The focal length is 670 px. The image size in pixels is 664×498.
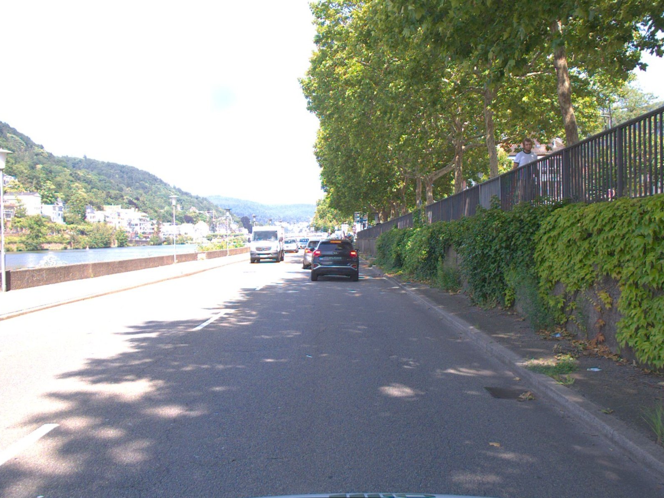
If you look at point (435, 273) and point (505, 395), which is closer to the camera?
point (505, 395)

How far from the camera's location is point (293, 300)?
55.2 feet

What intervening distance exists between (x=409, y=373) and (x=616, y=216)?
3.03m

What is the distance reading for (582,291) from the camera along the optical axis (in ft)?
30.5

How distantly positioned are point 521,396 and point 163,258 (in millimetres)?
34048

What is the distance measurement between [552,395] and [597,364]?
1.32 metres

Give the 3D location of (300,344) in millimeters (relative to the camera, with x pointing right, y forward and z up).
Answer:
(-471, 10004, -1349)

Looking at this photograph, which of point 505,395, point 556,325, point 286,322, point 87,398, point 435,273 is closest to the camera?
point 87,398

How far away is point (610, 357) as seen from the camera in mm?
7840

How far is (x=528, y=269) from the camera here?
36.3ft

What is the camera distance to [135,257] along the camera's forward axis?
112ft

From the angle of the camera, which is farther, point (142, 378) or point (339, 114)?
point (339, 114)

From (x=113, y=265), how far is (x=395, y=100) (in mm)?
14184

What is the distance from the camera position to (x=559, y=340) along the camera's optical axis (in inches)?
364

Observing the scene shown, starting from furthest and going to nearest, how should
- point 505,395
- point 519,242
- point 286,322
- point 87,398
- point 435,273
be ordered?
point 435,273
point 286,322
point 519,242
point 505,395
point 87,398

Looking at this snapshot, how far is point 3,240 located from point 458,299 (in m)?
13.4

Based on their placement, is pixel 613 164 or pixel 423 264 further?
pixel 423 264

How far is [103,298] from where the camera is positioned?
736 inches

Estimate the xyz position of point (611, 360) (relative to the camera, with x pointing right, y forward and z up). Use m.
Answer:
(3.23, 7.69, -1.23)

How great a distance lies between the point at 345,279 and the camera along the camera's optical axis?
991 inches

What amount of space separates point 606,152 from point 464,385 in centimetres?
383

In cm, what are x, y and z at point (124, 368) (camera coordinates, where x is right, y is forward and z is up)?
(-245, 799, -134)

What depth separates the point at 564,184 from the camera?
10.6 m
